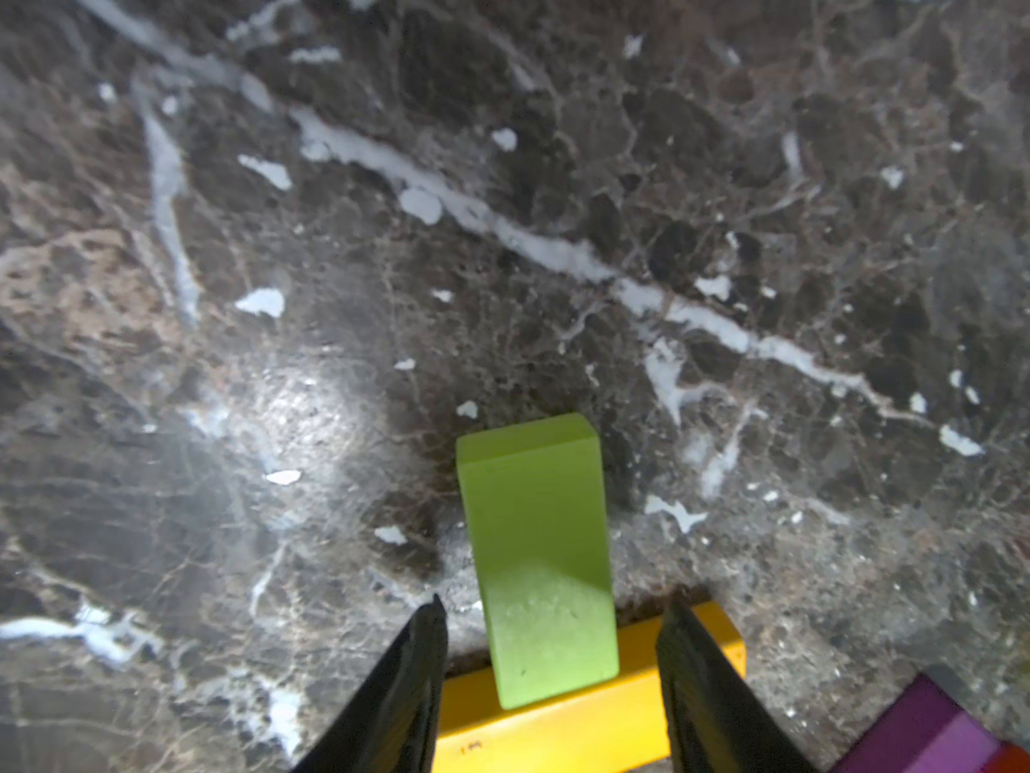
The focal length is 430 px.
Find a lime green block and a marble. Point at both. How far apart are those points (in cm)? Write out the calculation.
Lime green block: pixel (526, 468), depth ≈ 8.8 cm
Marble: pixel (797, 237), depth ≈ 10.4 cm
Gap across the image ≈ 8.1 cm
Depth gap = 10.4 − 8.8 = 1.6 cm
Total distance = √(gap across the image² + depth gap²) = √(8.1² + 1.6²) = 8.3 cm
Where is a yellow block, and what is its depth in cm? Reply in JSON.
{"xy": [600, 728], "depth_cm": 10.8}
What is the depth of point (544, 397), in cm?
10.1
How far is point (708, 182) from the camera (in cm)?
9.7
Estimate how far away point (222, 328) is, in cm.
8.5
